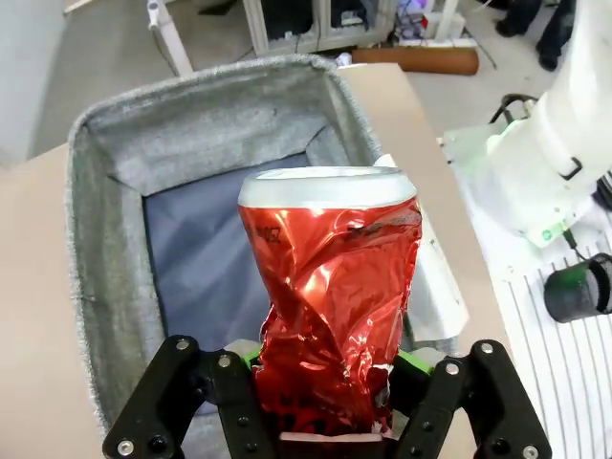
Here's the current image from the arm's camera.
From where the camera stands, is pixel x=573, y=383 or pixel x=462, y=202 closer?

Pixel x=462, y=202.

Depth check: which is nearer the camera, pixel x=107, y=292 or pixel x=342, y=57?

Pixel x=107, y=292.

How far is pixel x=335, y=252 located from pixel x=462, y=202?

Approx. 264 mm.

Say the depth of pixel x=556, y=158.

Approx. 295 mm.

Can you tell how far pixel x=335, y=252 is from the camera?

Approx. 92 mm.

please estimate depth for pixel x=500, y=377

Approx. 90 mm.

